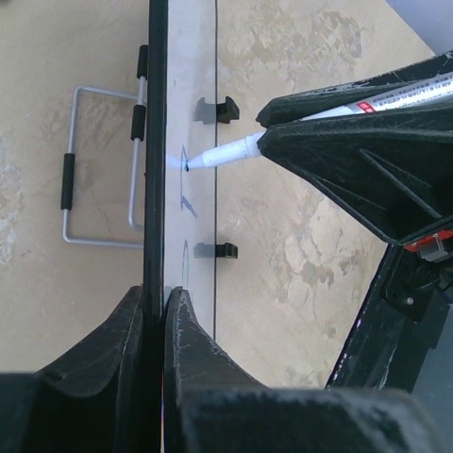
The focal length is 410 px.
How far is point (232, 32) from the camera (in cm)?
46.8
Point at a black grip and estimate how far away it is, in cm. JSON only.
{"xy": [66, 202], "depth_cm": 37.6}
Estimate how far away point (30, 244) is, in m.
0.36
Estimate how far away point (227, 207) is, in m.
0.44
